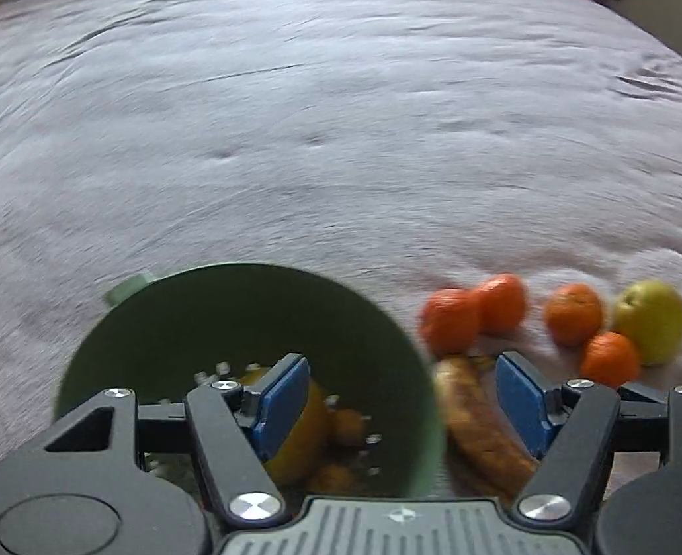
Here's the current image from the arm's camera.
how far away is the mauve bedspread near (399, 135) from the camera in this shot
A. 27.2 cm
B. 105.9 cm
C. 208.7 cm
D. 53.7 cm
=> D
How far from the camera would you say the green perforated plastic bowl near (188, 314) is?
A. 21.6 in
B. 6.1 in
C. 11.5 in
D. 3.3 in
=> C
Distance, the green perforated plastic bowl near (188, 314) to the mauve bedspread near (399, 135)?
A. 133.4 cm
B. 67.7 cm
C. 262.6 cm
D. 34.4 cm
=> D
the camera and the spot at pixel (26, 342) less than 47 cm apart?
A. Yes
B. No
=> A
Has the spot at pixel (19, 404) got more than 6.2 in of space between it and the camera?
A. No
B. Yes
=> B
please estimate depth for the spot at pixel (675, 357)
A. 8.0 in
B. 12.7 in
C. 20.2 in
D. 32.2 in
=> B
